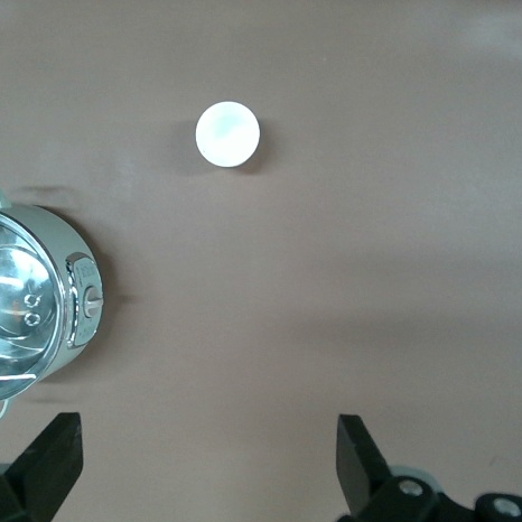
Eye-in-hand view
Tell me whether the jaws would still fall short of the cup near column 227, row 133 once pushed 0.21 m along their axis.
Yes

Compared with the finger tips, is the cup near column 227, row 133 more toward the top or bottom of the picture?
Top

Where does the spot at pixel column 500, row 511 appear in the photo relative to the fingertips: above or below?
Below

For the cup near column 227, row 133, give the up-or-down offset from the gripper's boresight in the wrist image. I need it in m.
up 0.203

